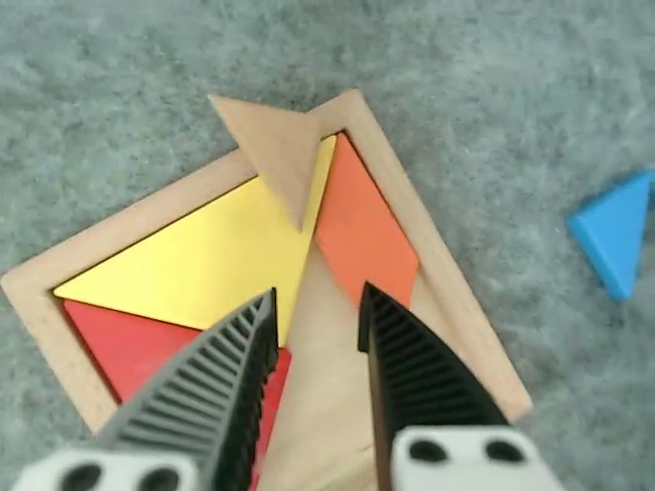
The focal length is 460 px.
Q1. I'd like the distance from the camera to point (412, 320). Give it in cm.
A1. Roughly 11.1 centimetres.

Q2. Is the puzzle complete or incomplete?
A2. Incomplete

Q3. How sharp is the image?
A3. The image is slightly soft and a bit blurry.

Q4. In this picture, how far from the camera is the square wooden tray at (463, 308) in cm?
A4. Roughly 14.1 centimetres.

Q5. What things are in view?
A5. Wooden tray, coloured puzzle pieces, gripper fingers, grey surface

